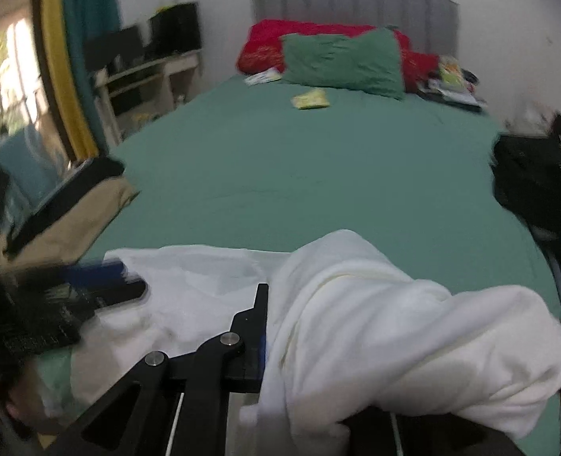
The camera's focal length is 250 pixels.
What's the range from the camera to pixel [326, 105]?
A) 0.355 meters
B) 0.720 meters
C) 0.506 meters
B) 0.720 meters
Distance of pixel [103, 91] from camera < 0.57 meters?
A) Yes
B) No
B) No
